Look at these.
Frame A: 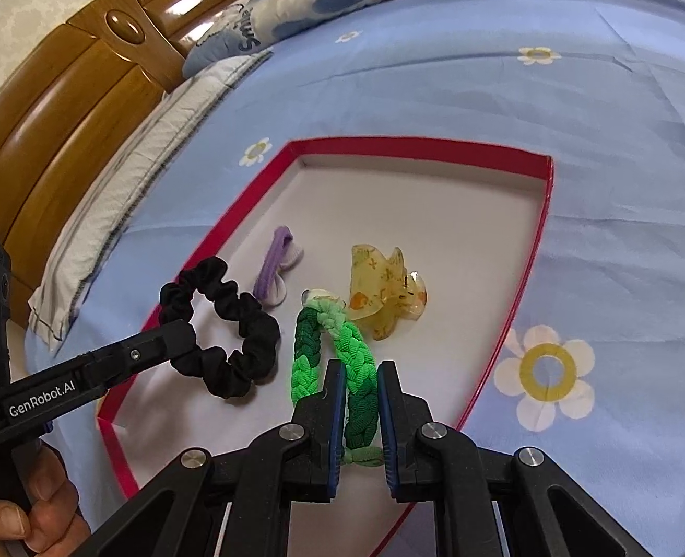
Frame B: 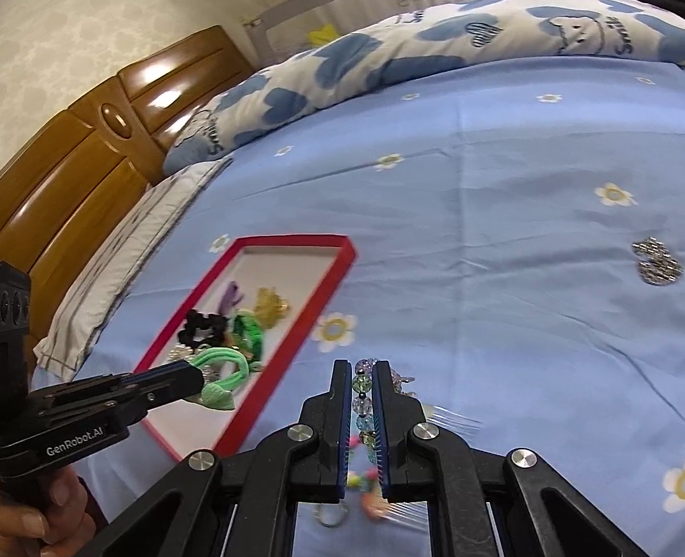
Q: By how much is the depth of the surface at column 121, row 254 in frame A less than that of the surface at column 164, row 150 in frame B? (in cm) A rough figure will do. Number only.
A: 70
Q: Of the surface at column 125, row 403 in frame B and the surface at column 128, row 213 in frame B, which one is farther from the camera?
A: surface at column 128, row 213 in frame B
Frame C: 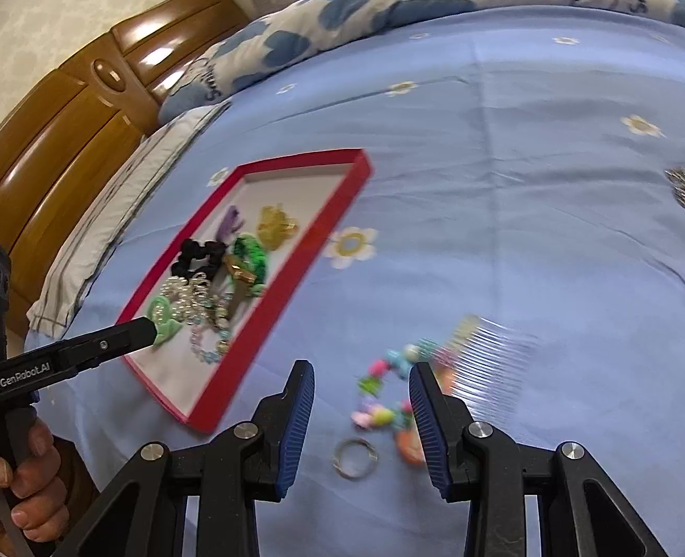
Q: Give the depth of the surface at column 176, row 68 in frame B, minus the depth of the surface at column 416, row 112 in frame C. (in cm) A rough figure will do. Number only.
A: 76
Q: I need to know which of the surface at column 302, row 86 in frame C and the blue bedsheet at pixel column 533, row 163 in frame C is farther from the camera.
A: surface at column 302, row 86 in frame C
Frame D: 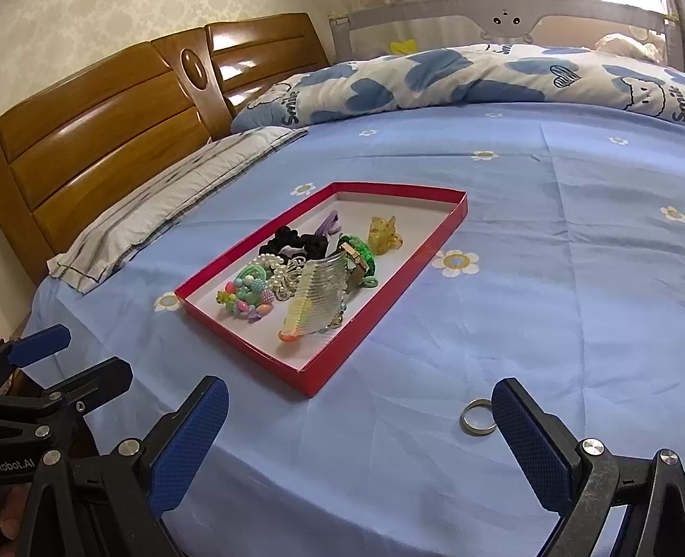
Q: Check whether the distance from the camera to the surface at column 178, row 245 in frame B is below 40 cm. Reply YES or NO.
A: NO
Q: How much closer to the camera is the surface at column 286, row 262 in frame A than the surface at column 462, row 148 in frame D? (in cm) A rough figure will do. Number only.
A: 32
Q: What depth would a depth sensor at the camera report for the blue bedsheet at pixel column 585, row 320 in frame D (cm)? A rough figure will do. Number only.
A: 19
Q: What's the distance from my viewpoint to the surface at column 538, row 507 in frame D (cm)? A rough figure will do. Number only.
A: 11
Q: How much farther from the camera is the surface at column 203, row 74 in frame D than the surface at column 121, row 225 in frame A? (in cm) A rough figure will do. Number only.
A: 55
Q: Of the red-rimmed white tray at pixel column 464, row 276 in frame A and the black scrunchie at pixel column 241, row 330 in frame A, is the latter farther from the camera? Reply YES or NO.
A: YES
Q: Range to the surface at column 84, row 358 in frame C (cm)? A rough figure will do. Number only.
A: 13
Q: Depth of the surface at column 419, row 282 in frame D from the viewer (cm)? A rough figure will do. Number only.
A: 28
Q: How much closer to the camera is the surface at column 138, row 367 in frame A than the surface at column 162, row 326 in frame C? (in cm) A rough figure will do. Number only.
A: 15
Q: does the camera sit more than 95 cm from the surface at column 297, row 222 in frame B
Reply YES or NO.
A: NO
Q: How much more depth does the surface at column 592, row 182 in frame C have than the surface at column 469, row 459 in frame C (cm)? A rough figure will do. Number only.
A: 13
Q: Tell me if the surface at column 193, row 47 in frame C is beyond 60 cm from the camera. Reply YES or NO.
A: YES
